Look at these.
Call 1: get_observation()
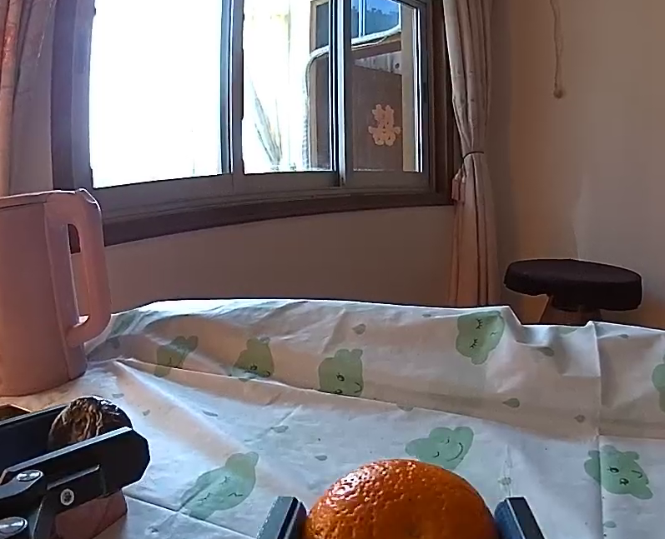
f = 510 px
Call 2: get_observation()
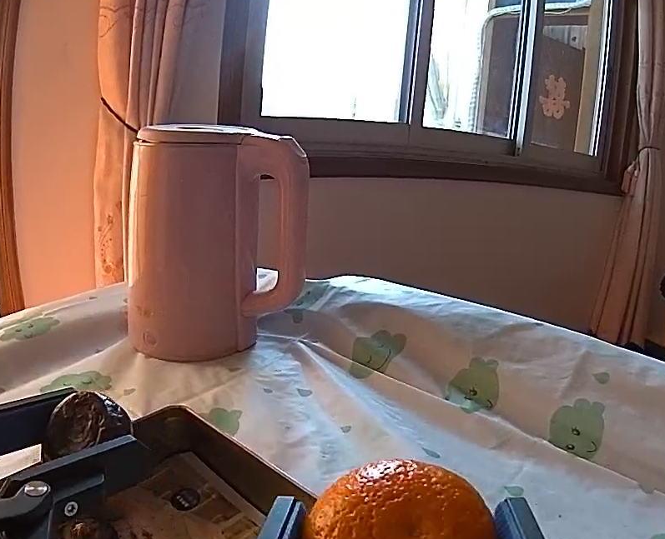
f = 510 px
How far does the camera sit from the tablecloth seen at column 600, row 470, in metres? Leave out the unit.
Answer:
0.31
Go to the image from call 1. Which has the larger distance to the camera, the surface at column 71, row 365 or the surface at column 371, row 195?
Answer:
surface at column 371, row 195
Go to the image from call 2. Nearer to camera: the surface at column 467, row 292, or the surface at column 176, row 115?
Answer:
surface at column 176, row 115
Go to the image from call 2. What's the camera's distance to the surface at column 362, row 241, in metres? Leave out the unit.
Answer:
1.47
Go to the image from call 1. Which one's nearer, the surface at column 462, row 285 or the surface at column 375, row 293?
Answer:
surface at column 375, row 293
